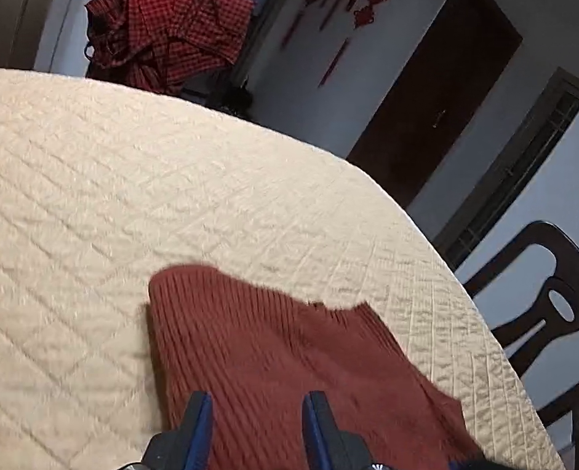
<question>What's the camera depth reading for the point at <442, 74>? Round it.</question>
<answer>2.4 m</answer>
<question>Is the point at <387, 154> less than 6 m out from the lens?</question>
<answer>Yes</answer>
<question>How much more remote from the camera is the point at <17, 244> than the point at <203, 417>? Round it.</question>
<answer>0.1 m</answer>
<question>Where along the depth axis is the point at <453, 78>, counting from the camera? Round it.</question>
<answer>2.5 m</answer>
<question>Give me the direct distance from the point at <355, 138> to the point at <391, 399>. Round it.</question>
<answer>2.4 m</answer>
